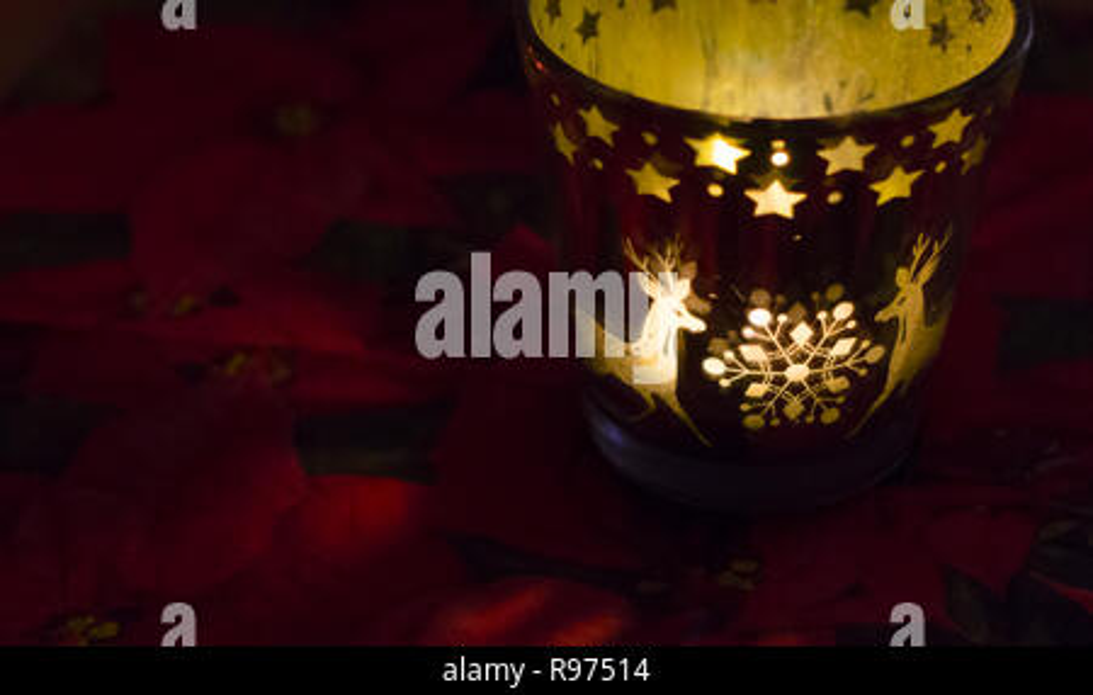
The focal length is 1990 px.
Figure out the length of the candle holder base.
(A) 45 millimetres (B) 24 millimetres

A

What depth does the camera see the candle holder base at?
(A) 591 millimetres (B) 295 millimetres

B

